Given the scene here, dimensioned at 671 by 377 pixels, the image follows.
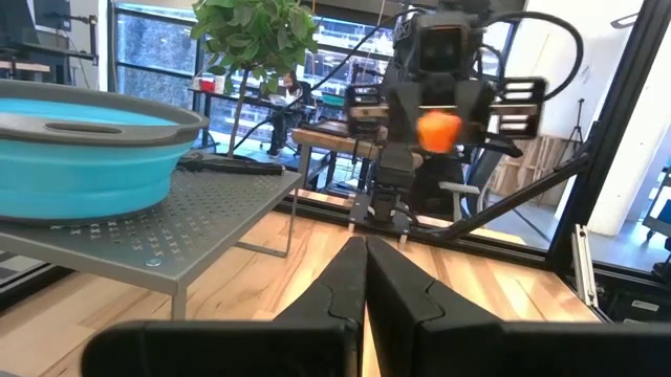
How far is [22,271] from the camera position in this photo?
14.32 inches

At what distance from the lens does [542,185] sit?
628mm

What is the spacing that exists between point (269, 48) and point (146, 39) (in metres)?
4.773

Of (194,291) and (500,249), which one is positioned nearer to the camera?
(194,291)

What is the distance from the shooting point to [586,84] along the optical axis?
3.599 m

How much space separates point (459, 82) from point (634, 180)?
425.0cm

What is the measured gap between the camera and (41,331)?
0.316 m

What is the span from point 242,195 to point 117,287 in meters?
0.188

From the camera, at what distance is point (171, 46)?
4.314m

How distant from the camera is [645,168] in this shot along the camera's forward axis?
3374mm

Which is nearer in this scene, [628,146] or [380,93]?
[380,93]

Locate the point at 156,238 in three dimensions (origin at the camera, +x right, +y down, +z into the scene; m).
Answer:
(-0.132, 0.034, 0.247)

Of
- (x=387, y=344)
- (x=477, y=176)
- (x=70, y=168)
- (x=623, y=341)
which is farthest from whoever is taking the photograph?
(x=477, y=176)

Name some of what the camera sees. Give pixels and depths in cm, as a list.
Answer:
- orange fruit (438,130): 25.9 cm

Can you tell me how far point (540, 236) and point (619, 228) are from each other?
997mm

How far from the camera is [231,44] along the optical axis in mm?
527

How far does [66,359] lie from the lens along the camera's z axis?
0.292 m

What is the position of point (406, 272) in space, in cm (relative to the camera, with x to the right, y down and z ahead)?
(1.6, 1.9, 7.8)
